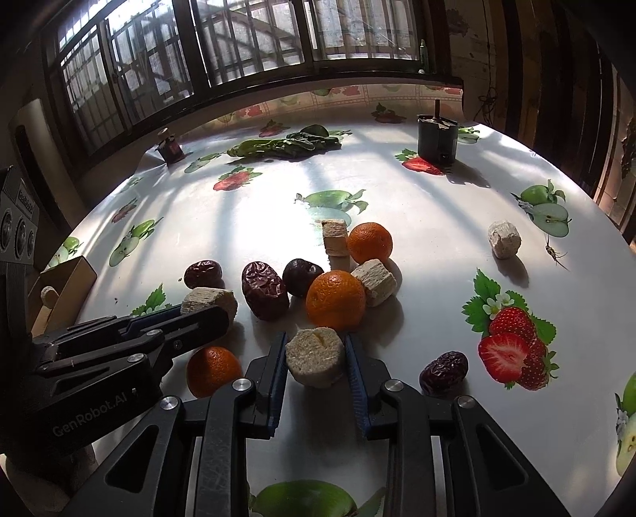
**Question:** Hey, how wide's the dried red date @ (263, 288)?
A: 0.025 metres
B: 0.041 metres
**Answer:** A

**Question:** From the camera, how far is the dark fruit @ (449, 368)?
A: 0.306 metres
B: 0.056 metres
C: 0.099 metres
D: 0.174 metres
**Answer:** C

